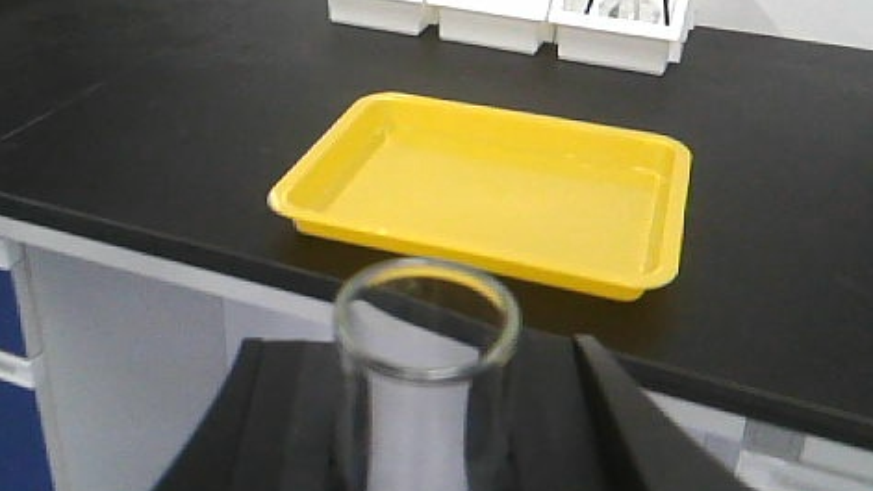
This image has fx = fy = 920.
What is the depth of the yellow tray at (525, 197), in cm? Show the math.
Actual size ≈ 33.3 cm
Opposite edges: (301, 160), (683, 224)
Size in the image = √((683 - 301)² + (224 - 160)²) = 387 px
Distance = focal length × actual size / size in the image = 920 × 33.3 / 387 = 79.2 cm
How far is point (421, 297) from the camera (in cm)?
10.3
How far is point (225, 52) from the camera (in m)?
1.144
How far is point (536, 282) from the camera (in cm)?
71.6
